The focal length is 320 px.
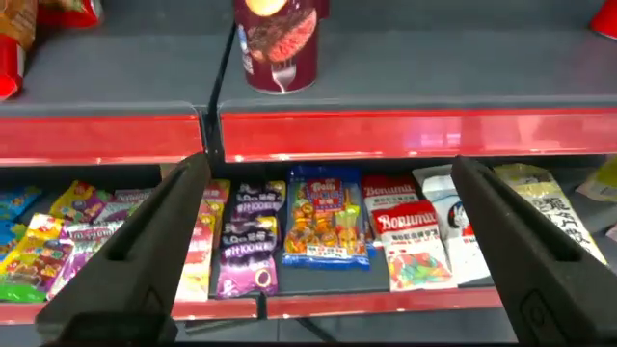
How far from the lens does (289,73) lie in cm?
25.4

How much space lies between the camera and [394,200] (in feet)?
2.18

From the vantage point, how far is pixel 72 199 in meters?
0.69

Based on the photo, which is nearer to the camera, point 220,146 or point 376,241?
point 220,146

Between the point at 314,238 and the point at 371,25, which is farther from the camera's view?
the point at 314,238

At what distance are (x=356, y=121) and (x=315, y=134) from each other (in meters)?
0.03

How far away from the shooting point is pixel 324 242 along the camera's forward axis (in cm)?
59.5

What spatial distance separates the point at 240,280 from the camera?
56.6 centimetres

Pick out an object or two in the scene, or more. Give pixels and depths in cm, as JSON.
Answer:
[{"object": "maroon can", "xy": [278, 43], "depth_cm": 23.5}]

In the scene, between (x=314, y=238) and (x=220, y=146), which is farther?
(x=314, y=238)

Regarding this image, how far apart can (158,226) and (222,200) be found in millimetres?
600

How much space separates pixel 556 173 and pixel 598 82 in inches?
23.41

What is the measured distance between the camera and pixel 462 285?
22.90 inches

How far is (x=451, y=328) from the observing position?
903 millimetres

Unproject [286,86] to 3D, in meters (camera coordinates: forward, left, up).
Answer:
(0.262, 0.016, 0.078)

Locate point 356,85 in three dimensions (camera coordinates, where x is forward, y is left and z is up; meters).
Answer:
(0.276, -0.044, 0.083)

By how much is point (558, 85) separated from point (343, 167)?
0.46m

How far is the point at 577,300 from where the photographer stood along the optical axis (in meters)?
0.07
